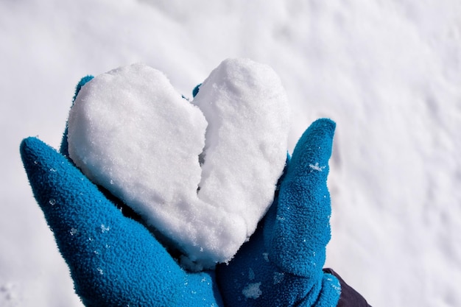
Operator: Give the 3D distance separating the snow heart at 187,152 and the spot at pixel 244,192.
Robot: Around 0.045 m.
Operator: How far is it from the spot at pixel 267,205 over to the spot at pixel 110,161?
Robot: Around 0.108 m.
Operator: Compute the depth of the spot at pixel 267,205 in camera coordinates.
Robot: Around 0.441 m.
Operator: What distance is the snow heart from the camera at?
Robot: Around 0.421 m.
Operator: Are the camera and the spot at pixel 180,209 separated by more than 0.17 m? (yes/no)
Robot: Yes.
